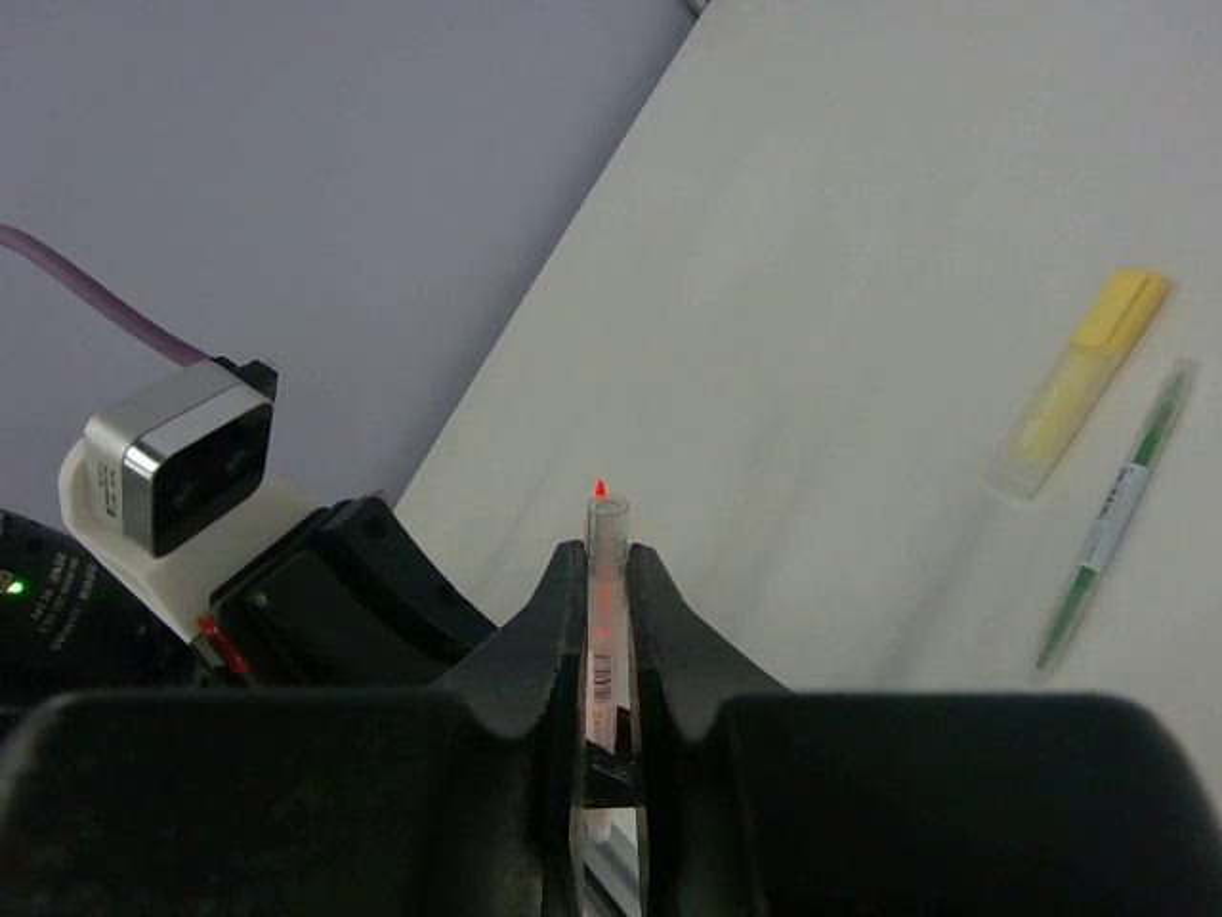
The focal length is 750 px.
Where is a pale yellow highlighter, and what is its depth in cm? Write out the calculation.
Position in the image: (1114, 325)
Edge pixels: (1004, 492), (1149, 271)
Apparent size = sqrt((1149 - 1004)^2 + (492 - 271)^2) = 264 px
Physical size ≈ 11.5 cm
Distance from the camera = focal length * physical size / apparent size = 750 * 11.5 / 264 = 32.7 cm
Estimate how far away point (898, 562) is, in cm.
36.2
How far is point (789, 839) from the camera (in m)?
0.032
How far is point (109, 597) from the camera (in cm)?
23.9
